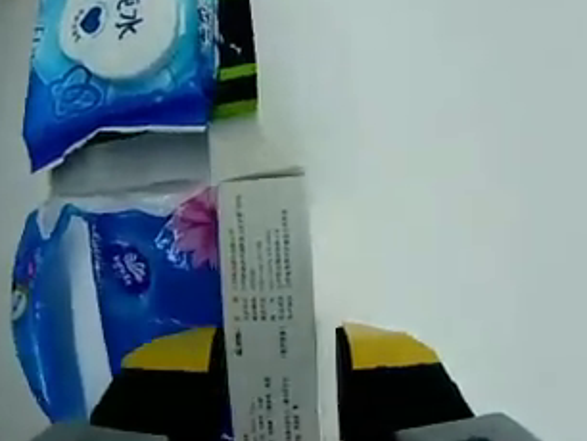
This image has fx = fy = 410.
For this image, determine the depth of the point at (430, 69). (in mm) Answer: 180 mm
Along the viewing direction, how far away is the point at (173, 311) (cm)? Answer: 13.6 cm
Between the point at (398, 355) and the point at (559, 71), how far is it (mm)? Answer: 177 mm
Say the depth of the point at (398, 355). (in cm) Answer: 9.3 cm
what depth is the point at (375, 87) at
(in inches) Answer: 7.2 in
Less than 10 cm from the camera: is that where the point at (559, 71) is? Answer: Nope
